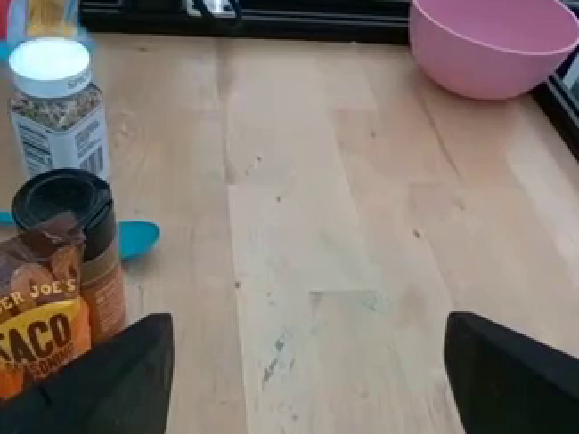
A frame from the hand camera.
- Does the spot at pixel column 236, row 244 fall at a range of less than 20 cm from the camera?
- no
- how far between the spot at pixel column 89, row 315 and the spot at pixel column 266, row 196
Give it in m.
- 0.183 m
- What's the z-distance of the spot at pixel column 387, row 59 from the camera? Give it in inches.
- 22.9 in
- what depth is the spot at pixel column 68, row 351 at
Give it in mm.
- 248 mm
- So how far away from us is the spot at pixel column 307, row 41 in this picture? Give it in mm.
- 587 mm
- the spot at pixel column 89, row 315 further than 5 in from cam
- yes
